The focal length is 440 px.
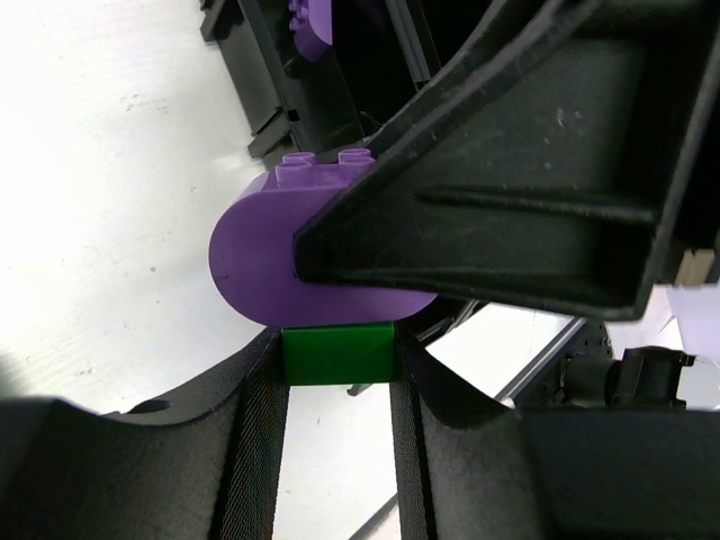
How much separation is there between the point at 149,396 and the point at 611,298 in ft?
0.959

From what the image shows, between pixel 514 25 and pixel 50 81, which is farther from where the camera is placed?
pixel 50 81

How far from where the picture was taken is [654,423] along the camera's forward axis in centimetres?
3.3

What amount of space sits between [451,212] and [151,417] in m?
0.071

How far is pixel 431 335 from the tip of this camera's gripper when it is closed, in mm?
248

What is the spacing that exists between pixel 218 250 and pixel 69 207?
0.223 meters

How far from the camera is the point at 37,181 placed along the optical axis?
265 mm

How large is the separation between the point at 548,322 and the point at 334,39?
398mm

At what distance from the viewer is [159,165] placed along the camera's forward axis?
11.89 inches

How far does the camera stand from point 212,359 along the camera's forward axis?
31.9 cm

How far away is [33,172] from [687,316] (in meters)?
0.853

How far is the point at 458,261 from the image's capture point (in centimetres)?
10.2

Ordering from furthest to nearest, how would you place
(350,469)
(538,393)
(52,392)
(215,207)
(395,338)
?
1. (538,393)
2. (350,469)
3. (215,207)
4. (52,392)
5. (395,338)

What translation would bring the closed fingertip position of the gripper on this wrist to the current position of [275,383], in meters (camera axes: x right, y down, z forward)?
(-0.017, 0.012, -0.029)

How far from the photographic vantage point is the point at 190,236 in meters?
0.313

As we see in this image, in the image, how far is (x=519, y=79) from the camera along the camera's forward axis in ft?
0.280

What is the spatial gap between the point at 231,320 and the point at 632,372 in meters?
0.398

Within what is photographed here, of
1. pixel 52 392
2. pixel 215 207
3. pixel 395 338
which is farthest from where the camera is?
pixel 215 207

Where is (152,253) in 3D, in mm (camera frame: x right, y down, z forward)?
(-140, -13, 299)

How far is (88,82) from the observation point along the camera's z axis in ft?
0.918

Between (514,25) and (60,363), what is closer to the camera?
(514,25)

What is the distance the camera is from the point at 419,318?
15.36 inches

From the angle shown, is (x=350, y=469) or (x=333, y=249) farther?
(x=350, y=469)

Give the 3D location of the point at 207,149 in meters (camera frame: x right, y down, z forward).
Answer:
(-0.110, -0.090, 0.320)

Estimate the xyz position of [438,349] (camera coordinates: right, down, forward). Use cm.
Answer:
(7.9, 7.6, 43.6)

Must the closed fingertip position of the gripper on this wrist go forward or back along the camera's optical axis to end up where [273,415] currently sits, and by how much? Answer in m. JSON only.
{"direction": "back", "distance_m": 0.030}

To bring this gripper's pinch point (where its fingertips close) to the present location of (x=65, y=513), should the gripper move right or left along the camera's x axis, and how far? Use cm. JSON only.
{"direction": "left", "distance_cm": 2.2}
